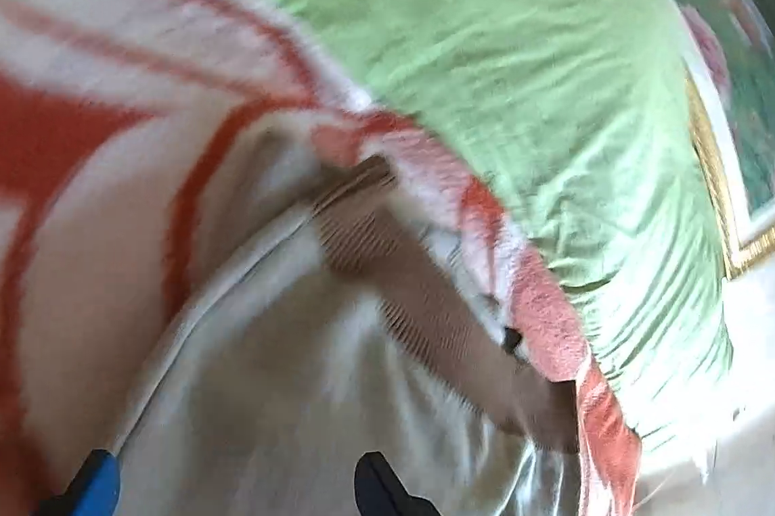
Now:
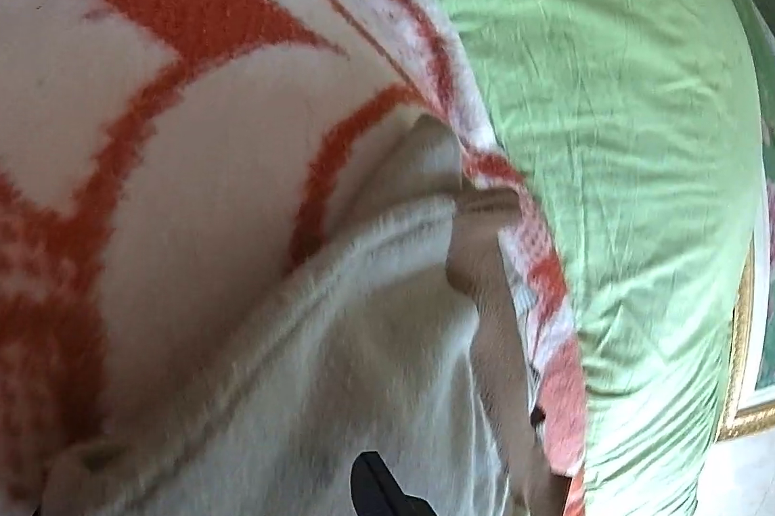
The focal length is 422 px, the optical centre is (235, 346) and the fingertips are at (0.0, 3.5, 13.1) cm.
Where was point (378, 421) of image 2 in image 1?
[261, 443]
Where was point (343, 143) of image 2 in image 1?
[190, 203]
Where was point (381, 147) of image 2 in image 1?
[230, 185]
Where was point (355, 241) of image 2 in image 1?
[198, 300]
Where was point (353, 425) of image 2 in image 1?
[237, 456]
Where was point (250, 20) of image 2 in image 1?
[77, 132]
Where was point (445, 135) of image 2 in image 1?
[284, 144]
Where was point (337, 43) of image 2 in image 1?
[164, 105]
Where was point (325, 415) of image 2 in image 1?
[206, 457]
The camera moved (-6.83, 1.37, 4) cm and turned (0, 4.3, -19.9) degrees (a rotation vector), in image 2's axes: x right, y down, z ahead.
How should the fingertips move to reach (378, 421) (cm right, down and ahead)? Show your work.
In image 1: (261, 443)
Lens distortion: small
Corrected for the turn = (261, 443) rotated by (0, -4.3, 19.9) degrees = (195, 441)
Parallax in x = 195 - 378 = -183 px
Pixels from centre = 195 - 235 = -40 px
Depth = (focal length * move right - pixels from centre * move ahead) / parallax = (422 * (-6.83) - (-40) * 4) / (-183) = (-2882.26 - (-160)) / (-183) = -2722.26 / (-183) = 14.9 cm
Right of the camera: about 5.3 cm
Down from the camera: about 2.8 cm
From the fingertips = (right, down, depth) - fingertips = (5.3, 2.8, 14.9) - (0.0, 3.5, 13.1) = (5.3, -0.7, 1.8) cm
Between the fingers? no
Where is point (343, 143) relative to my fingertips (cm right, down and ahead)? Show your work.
In image 1: (190, 203)
Lens distortion: too large to triangulate
Depth: about 19.6 cm
Right of the camera: about 5.6 cm
Down from the camera: about -10.6 cm
From the fingertips = (right, down, depth) - fingertips = (5.6, -10.6, 19.6) - (0.0, 3.5, 13.1) = (5.6, -14.1, 6.5) cm
Between the fingers? no
